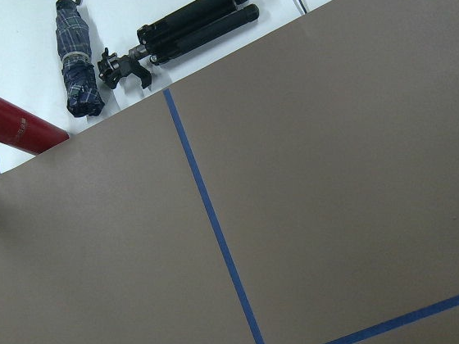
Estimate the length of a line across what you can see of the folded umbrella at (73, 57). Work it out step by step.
Real span ≈ 5.3 cm
Edges: (61, 60), (91, 54)
Span in pixels = √((91 − 61)² + (60 − 54)²) = 31 px
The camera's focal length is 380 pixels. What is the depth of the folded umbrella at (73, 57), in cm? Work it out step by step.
Depth = focal length × real span ÷ span in pixels = 380 × 5.3 ÷ 31 = 65.0 cm
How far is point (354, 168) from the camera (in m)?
0.464
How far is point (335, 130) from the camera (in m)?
0.479
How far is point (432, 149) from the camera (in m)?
0.444
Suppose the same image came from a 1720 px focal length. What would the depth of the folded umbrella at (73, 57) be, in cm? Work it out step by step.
Depth = focal length × real span ÷ span in pixels = 1720 × 5.3 ÷ 31 = 294.1 cm
